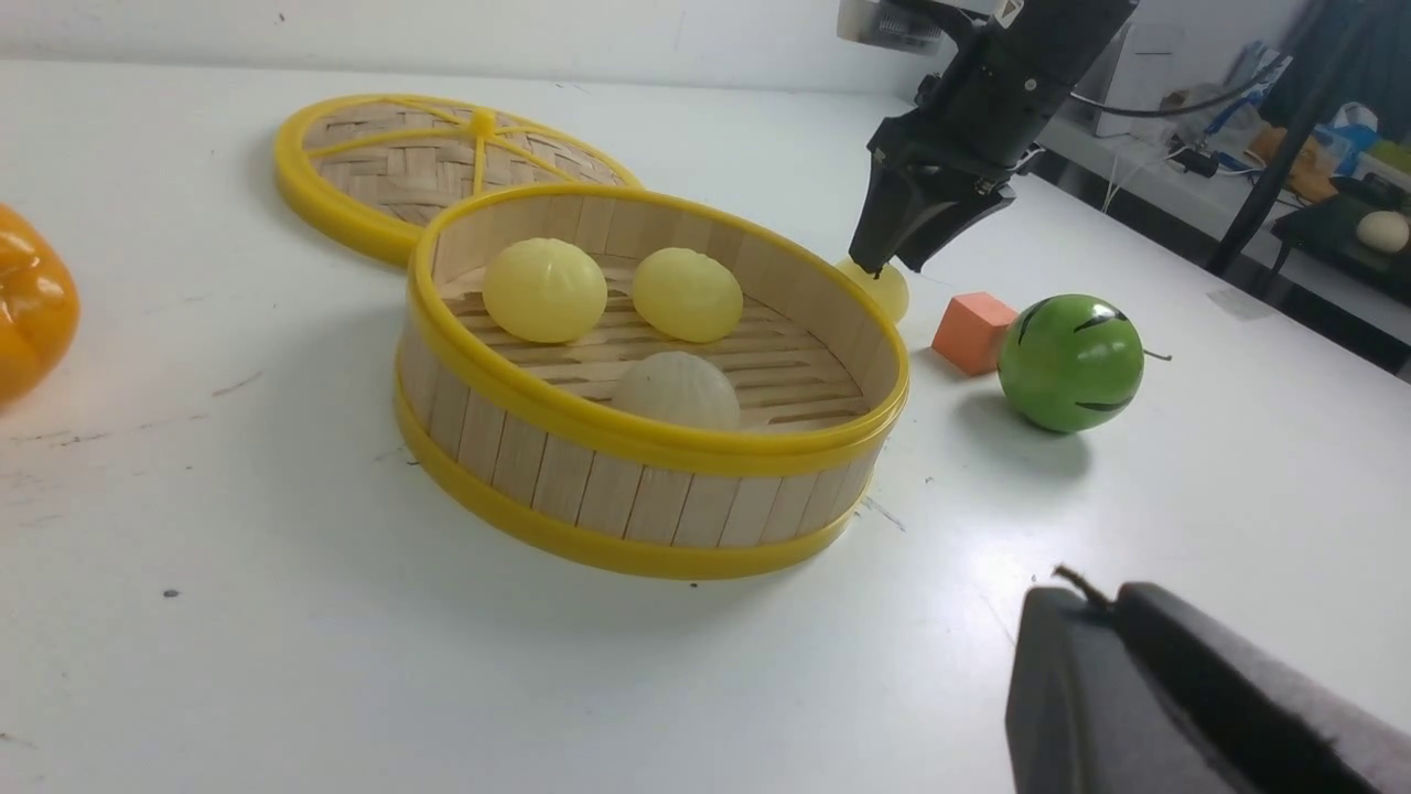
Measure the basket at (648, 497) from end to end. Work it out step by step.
True span ≈ 19.7 cm
Opposite edges: (404, 326), (882, 441)
Span in the image = sqrt((882 - 404)^2 + (441 - 326)^2) = 492 px
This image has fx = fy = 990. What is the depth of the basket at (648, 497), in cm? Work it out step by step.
Depth = focal length * true span / span in the image = 990 * 19.7 / 492 = 39.6 cm
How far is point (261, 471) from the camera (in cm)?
37.4
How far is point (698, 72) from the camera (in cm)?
93.7
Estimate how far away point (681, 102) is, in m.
0.900
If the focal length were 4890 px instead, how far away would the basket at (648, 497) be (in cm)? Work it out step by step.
Depth = focal length * true span / span in the image = 4890 * 19.7 / 492 = 195.8 cm
